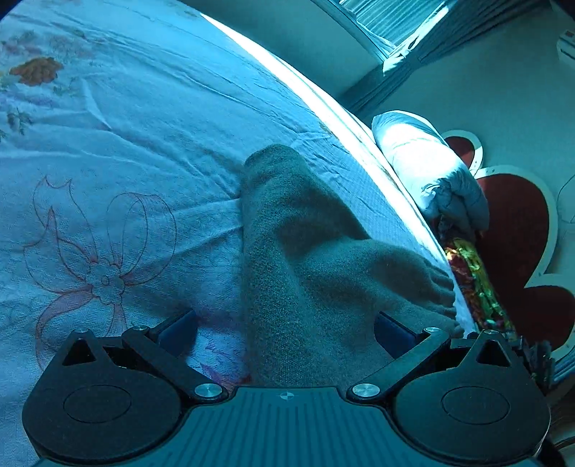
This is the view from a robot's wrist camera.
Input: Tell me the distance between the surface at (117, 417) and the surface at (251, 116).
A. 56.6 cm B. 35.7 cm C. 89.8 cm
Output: B
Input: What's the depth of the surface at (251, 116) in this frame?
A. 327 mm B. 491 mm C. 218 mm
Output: A
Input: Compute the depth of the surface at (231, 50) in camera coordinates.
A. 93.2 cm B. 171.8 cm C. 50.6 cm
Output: C
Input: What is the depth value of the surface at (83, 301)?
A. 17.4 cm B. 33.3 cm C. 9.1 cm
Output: C
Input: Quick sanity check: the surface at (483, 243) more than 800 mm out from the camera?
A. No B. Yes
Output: B
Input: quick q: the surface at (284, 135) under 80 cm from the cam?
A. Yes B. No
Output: A
